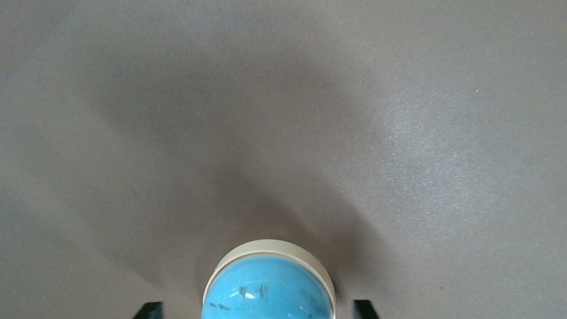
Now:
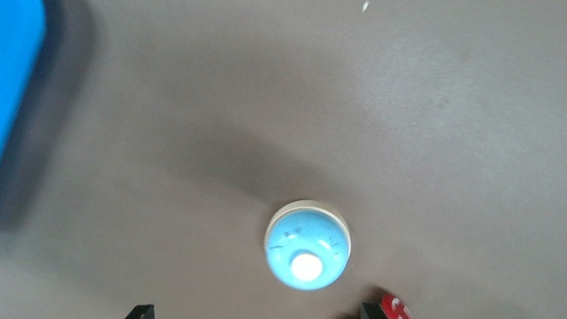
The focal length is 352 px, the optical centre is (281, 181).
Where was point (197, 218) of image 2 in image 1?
[115, 223]
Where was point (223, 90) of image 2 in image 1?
[209, 41]
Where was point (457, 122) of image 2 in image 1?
[541, 190]
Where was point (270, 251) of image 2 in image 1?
[209, 309]
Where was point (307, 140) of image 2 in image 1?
[314, 153]
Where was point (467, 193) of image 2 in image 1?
[523, 297]
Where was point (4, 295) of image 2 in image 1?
out of view
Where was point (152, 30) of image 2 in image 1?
out of view
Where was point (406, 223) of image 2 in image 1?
[421, 315]
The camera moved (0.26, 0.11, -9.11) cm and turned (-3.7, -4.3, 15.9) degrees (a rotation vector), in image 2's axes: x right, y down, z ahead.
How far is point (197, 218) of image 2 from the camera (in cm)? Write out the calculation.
Match in image 1: (115, 223)
Lens distortion: small
With the camera's turn undone = (115, 223) rotated by (3.7, 4.3, -15.9) degrees = (161, 238)
Parallax in x = 161 - 197 = -36 px
Pixels from centre = 161 - 281 = -120 px
Depth = (focal length * move right - pixels from centre * move ahead) / parallax = (352 * 0.26 - (-120) * (-9.11)) / (-36) = (91.52 - 1093.2) / (-36) = -1001.68 / (-36) = 27.8 cm
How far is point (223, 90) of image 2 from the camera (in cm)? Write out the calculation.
Match in image 1: (209, 41)
Lens distortion: small
With the camera's turn undone = (209, 41) rotated by (3.7, 4.3, -15.9) degrees = (195, 39)
Parallax in y = 39 - 90 = -51 px
Pixels from centre = 39 - 181 = -142 px
Depth = (focal length * move down - pixels from centre * move ahead) / parallax = (352 * 0.11 - (-142) * (-9.11)) / (-51) = (38.72 - 1293.62) / (-51) = -1254.9 / (-51) = 24.6 cm
